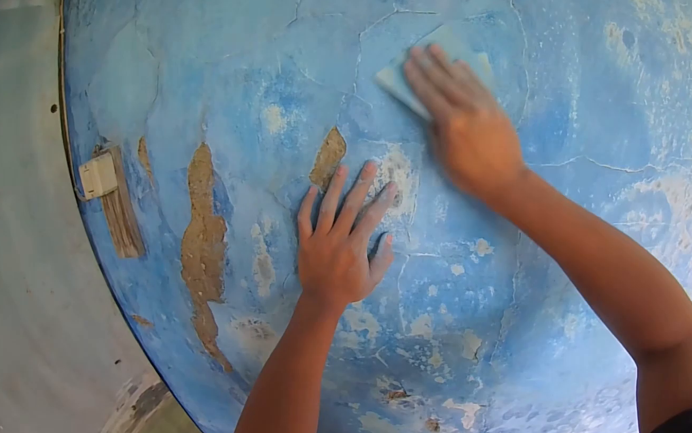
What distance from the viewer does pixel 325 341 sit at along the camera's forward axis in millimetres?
369

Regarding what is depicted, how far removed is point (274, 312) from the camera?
484 mm

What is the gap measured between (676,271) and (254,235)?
668mm

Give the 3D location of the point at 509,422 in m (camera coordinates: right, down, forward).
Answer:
(0.310, 0.417, 0.496)

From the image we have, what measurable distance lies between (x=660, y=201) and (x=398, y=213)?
14.81 inches

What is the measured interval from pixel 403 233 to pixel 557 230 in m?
0.185

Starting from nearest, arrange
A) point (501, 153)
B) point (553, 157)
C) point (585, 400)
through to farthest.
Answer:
point (501, 153) → point (553, 157) → point (585, 400)

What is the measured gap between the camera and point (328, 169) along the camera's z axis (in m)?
0.382

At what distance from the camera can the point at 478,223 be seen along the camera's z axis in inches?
14.44

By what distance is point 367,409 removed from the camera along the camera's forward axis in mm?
543

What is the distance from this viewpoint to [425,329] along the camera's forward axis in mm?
440

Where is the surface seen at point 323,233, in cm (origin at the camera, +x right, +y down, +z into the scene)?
(-2.7, 1.9, 38.6)

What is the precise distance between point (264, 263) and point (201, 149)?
18.1 cm

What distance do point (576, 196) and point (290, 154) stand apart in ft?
1.156

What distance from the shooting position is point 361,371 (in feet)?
1.637

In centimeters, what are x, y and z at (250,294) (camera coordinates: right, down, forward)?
(-15.0, 11.5, 47.9)

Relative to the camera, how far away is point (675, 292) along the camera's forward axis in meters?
0.169

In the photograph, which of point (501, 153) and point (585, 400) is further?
point (585, 400)

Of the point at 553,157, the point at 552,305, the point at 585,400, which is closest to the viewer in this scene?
the point at 553,157

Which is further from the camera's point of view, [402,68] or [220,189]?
[220,189]

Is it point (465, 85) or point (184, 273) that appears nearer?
point (465, 85)

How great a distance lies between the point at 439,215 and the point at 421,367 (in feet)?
0.864

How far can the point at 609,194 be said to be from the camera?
1.022ft
